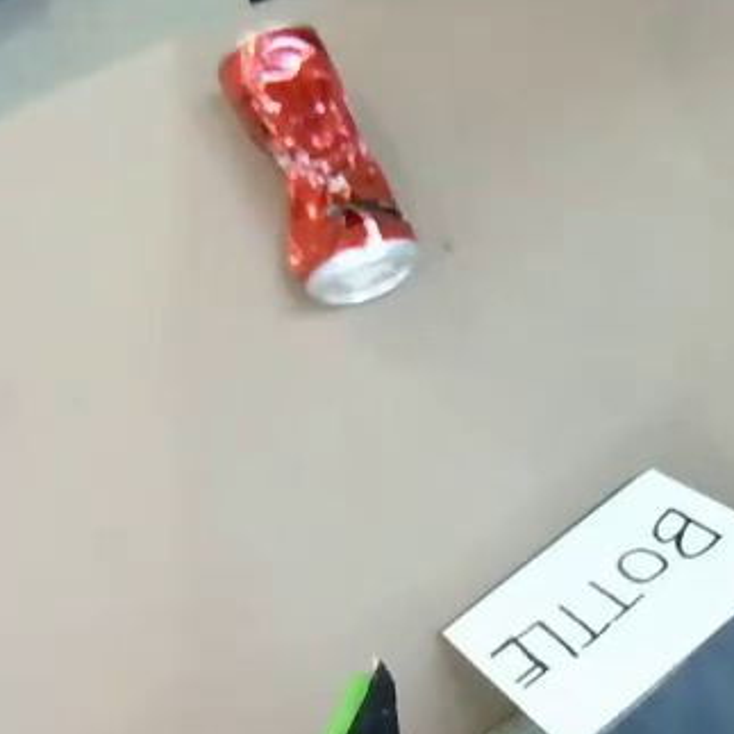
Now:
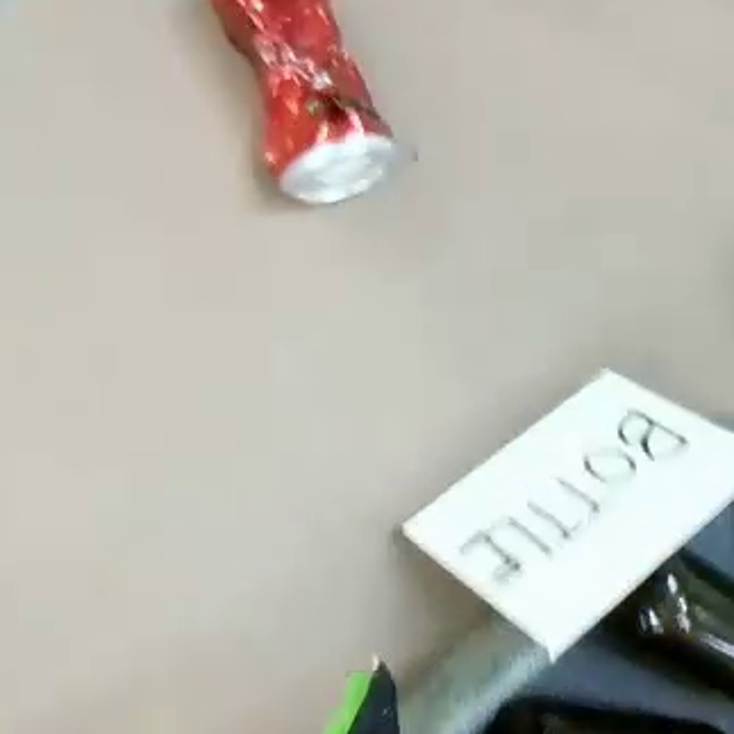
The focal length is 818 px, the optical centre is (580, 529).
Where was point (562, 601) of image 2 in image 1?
[588, 697]
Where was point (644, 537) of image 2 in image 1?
[674, 631]
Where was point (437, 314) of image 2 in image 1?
[470, 409]
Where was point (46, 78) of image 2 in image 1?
[77, 189]
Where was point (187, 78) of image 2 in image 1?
[214, 182]
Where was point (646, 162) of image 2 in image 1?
[687, 233]
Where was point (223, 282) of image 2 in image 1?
[257, 388]
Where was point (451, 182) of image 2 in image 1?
[482, 272]
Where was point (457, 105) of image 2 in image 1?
[487, 190]
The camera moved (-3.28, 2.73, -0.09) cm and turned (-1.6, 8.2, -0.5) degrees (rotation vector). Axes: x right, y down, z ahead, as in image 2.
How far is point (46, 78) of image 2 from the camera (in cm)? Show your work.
Same point in image 1: (77, 189)
Lens distortion: too large to triangulate
Depth ≈ 23.5 cm
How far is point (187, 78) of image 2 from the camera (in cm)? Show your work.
Same point in image 1: (214, 182)
Lens distortion: too large to triangulate
Depth ≈ 26.4 cm
